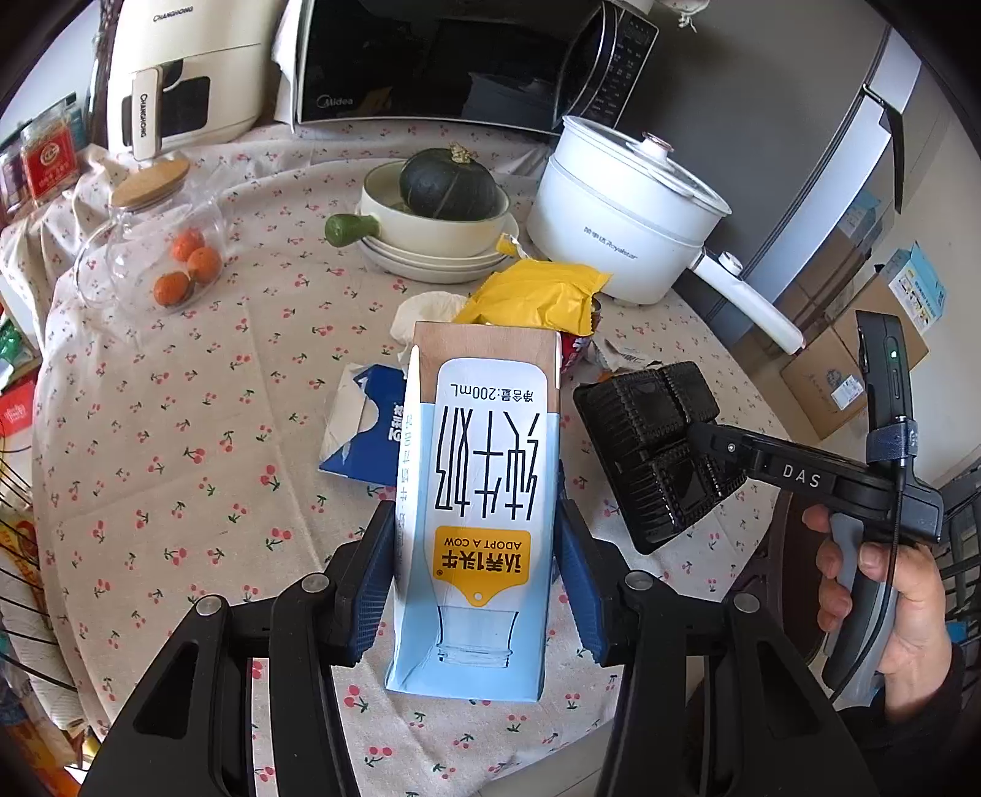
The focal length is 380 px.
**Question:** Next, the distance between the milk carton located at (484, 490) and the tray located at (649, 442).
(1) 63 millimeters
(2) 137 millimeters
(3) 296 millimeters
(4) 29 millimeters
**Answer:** 2

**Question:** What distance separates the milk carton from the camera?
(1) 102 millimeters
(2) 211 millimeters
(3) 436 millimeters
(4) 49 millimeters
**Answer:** 1

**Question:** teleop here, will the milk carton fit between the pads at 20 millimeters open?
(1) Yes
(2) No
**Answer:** 2

